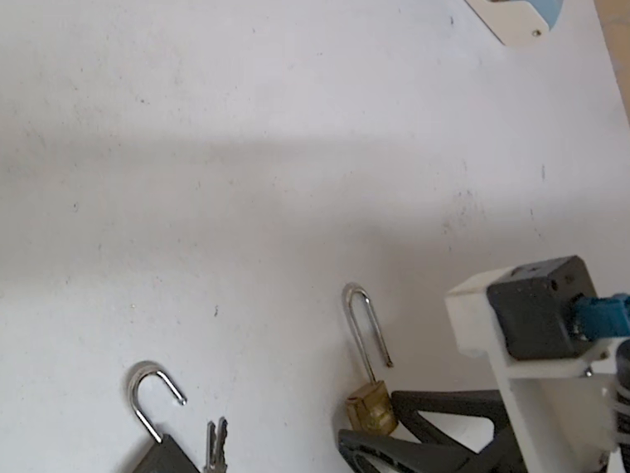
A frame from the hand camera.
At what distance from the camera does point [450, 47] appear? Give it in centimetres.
48.1 cm.
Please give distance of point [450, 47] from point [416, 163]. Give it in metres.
0.112 m.
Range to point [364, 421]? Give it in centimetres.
33.6 cm.
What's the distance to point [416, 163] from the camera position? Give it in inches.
16.8 in.
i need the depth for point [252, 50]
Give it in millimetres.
346 mm.
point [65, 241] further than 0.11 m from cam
Yes.
